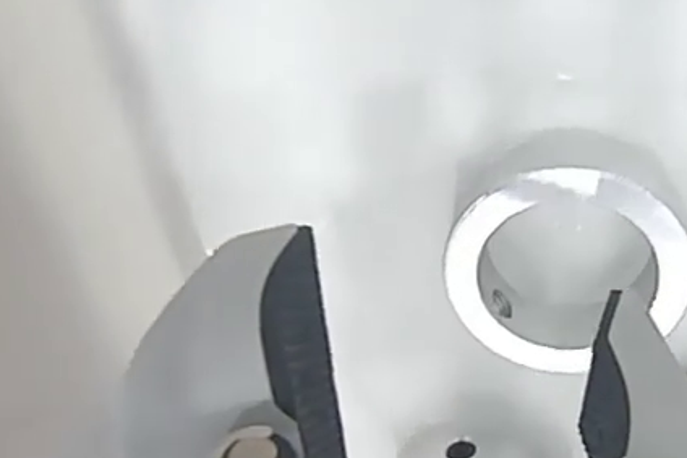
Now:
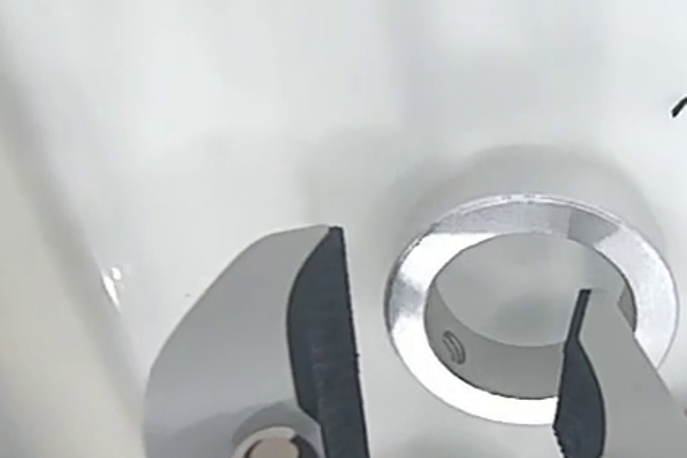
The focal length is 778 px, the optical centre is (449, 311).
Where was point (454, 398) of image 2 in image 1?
[502, 348]
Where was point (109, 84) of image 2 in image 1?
[213, 74]
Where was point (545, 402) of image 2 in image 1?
[579, 353]
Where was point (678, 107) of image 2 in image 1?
out of view
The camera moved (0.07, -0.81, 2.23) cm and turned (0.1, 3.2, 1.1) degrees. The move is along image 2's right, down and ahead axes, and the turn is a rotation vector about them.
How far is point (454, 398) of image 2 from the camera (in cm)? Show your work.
In image 1: (502, 348)
Lens distortion: small
Corrected for the turn = (502, 348) rotated by (-0.1, -3.2, -1.1) degrees = (459, 349)
Parallax in y = 349 - 398 = -49 px
Pixels from centre = 349 - 311 = 38 px
Depth = (focal length * move down - pixels from centre * move ahead) / parallax = (778 * (-0.81) - 38 * 2.23) / (-49) = (-630.18 - 84.74) / (-49) = -714.92 / (-49) = 14.6 cm
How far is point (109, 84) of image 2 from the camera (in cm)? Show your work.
In image 1: (213, 74)
Lens distortion: small
Corrected for the turn = (213, 74) rotated by (-0.1, -3.2, -1.1) degrees = (160, 76)
Parallax in x = 160 - 109 = 51 px
Pixels from centre = 160 - 449 = -289 px
Depth = (focal length * move right - pixels from centre * move ahead) / parallax = (778 * 0.07 - (-289) * 2.23) / 51 = (54.46 - (-644.47)) / 51 = 698.93 / 51 = 13.7 cm
